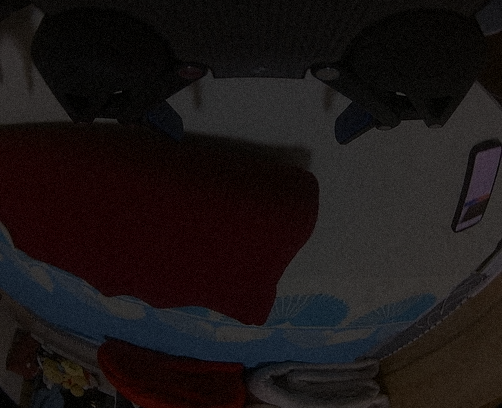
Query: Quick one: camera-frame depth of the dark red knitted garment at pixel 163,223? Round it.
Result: 0.20 m
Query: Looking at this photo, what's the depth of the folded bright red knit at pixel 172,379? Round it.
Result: 0.60 m
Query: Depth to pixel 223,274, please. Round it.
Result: 0.24 m
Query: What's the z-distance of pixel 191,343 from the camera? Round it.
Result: 0.58 m
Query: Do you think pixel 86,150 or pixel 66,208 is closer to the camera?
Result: Pixel 86,150
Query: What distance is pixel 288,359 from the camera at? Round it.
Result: 0.67 m
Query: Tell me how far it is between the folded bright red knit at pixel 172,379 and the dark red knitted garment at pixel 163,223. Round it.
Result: 0.77 m
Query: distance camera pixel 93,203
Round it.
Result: 0.20 m
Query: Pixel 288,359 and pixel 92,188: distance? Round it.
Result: 0.80 m
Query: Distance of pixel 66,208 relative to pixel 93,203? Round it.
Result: 0.05 m
